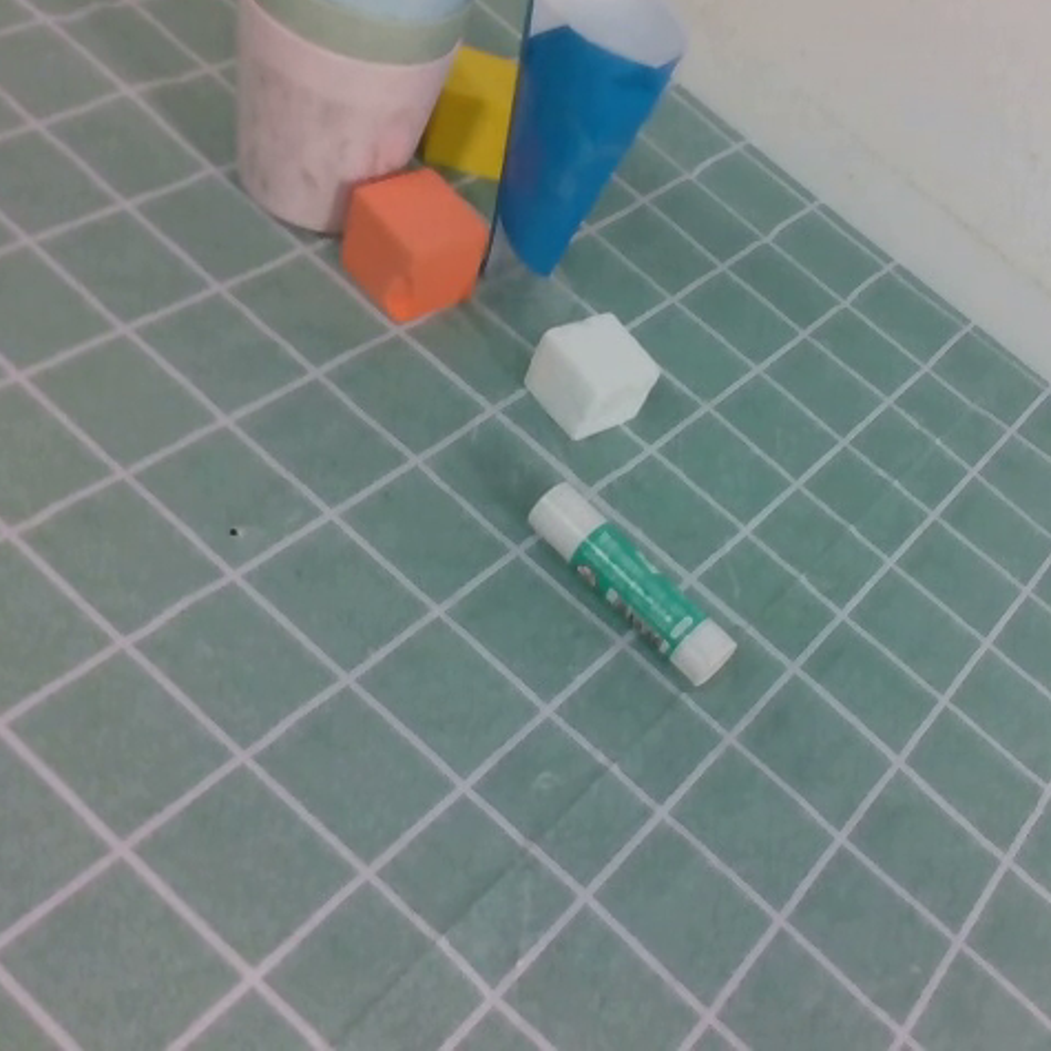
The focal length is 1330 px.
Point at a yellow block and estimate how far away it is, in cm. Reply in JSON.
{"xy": [463, 138], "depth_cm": 56.2}
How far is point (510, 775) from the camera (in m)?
0.411
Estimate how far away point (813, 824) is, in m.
0.444
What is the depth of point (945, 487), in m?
0.579
